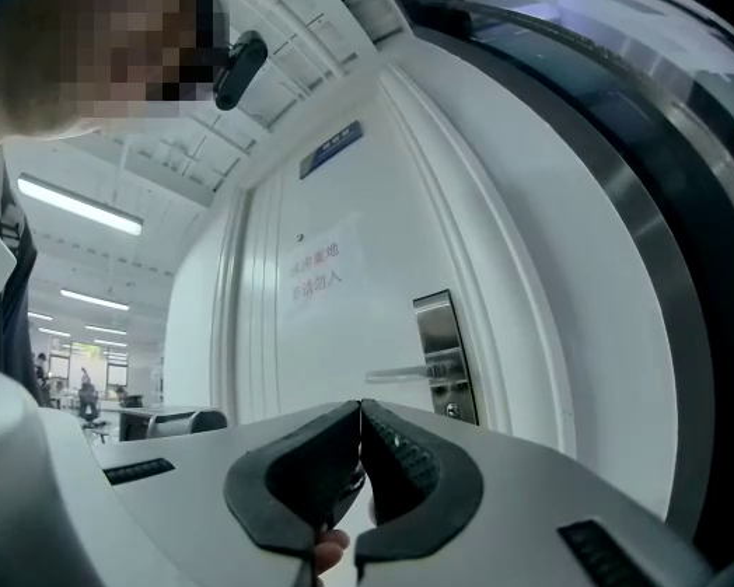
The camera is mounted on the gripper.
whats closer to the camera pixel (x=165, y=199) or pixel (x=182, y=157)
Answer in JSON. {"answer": "pixel (x=182, y=157)"}
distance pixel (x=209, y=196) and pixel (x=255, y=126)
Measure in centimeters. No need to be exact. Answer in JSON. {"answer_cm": 71}
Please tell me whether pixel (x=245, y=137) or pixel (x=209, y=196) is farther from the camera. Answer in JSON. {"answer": "pixel (x=209, y=196)"}
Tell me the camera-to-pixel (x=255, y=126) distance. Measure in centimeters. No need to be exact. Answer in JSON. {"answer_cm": 96}
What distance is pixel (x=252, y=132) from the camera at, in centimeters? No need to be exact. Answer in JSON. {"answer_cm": 99}
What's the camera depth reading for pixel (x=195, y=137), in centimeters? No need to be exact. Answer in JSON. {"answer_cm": 94}
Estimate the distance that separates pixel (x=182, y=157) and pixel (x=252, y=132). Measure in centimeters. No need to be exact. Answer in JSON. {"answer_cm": 60}
